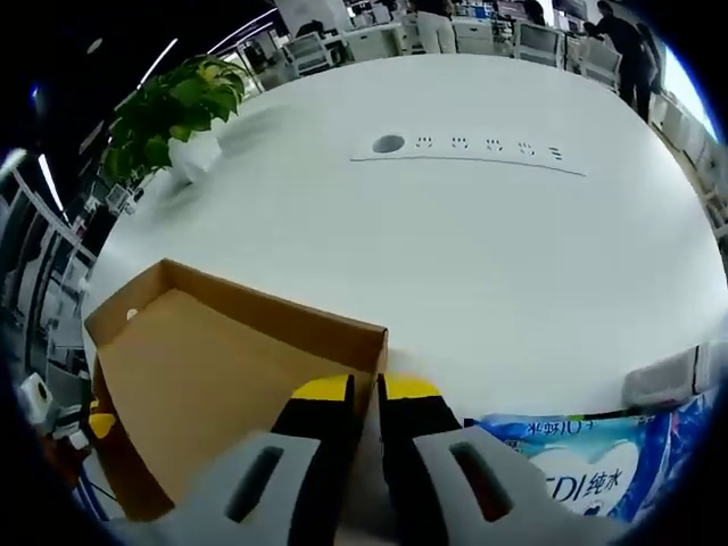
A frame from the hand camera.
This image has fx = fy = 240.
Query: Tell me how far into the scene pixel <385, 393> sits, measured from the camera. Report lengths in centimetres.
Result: 8.7 cm
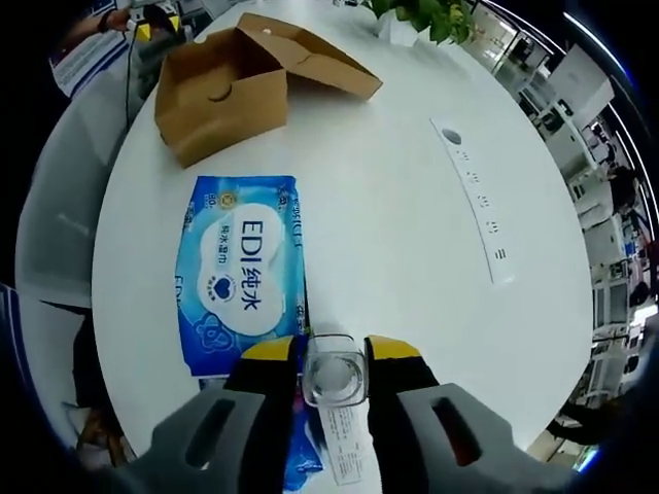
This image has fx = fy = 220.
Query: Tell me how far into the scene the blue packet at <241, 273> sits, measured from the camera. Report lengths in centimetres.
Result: 16.1 cm
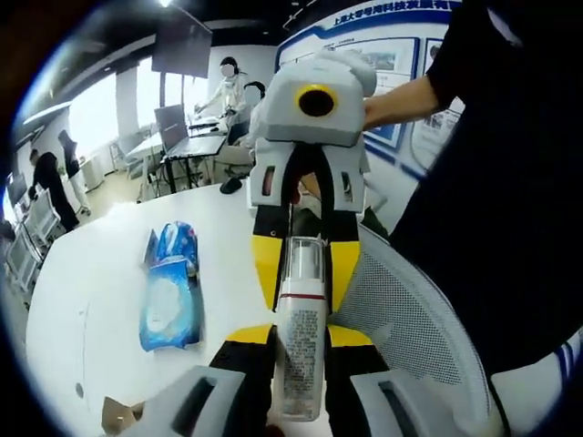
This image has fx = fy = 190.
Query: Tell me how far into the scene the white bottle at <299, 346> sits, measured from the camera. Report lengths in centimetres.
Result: 9.0 cm
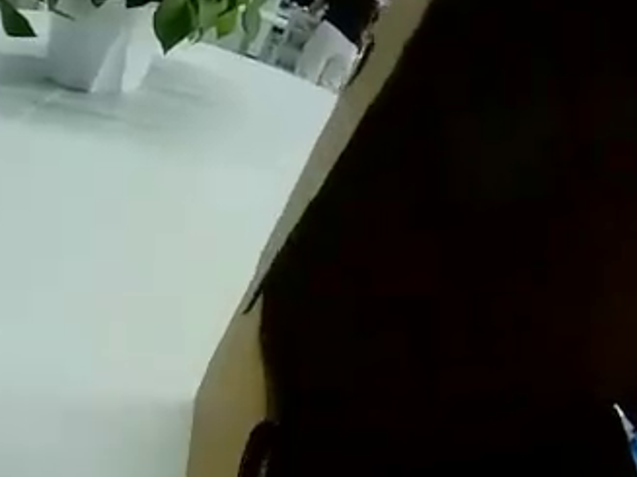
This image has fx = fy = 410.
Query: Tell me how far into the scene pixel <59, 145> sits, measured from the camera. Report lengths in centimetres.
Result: 30.8 cm
